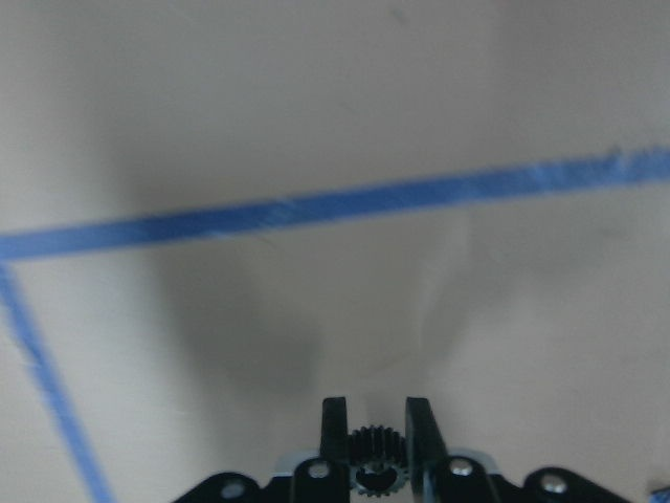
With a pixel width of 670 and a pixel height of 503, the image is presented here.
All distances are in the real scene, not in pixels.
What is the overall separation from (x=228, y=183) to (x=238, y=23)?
4.7 cm

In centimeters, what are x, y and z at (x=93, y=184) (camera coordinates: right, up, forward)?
(-7.9, 2.2, 15.7)

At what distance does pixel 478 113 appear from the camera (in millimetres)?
145

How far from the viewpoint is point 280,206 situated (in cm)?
15.8

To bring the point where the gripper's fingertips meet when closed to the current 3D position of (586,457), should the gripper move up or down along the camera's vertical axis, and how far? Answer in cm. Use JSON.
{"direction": "down", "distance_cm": 2.6}

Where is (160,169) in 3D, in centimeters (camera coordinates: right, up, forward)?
(-5.6, 2.7, 15.5)

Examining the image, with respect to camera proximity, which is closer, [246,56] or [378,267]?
[246,56]

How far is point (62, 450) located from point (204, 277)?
10.6 centimetres

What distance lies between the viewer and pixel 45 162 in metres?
0.154

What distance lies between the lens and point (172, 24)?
0.451ft

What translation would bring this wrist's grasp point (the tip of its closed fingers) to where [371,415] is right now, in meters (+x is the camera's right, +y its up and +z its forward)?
(0.001, -0.006, 0.031)

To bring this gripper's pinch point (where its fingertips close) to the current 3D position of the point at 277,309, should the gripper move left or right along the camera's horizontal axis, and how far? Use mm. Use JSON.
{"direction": "left", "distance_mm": 34}

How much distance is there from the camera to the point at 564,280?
6.56 inches

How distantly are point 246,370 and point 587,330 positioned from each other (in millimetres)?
126

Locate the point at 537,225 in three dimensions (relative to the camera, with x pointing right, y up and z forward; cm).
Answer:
(6.5, 0.9, 15.9)

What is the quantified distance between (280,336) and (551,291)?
0.097 meters

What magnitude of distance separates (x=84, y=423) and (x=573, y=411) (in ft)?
0.638

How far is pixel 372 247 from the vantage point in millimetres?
163

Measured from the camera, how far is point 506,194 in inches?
6.10

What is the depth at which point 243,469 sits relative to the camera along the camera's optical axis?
0.204 metres

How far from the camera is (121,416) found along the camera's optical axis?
19.4 cm

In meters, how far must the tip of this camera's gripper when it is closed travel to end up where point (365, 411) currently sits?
0.031

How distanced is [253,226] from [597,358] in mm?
134

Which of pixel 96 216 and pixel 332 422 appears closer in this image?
pixel 332 422
